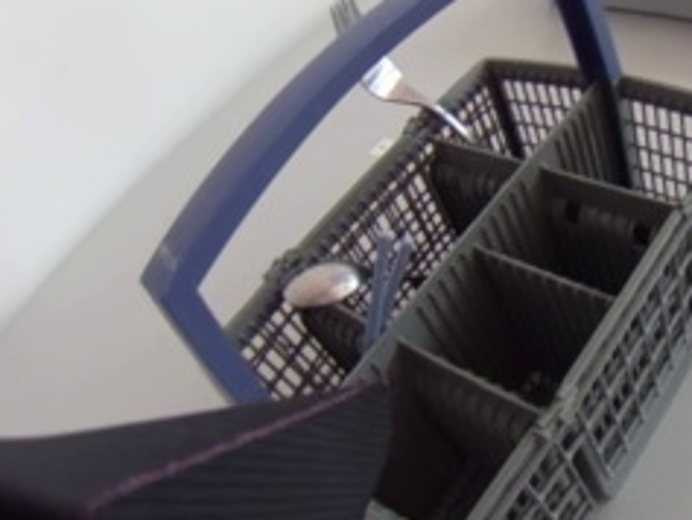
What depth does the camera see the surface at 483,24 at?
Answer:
0.607 m
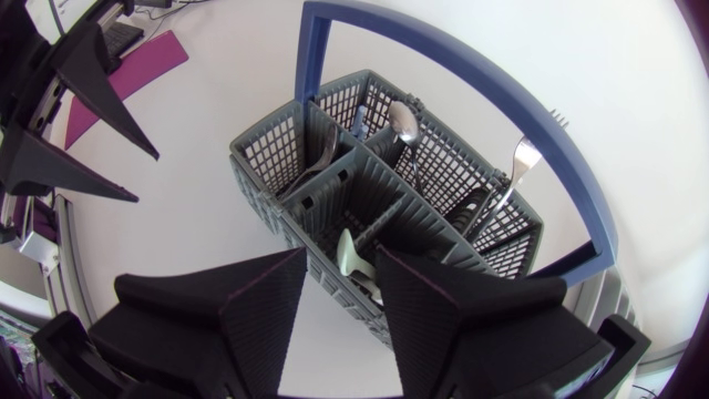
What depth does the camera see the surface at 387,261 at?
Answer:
0.115 m
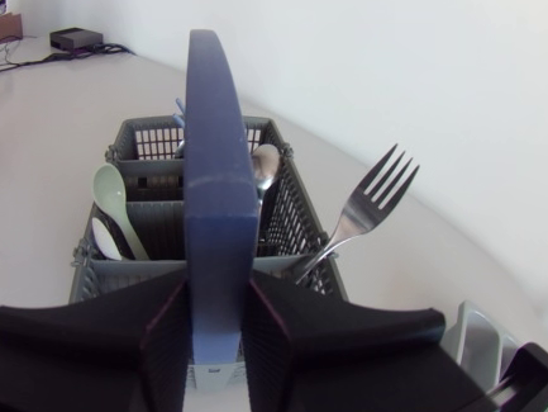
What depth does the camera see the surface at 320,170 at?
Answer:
0.495 m
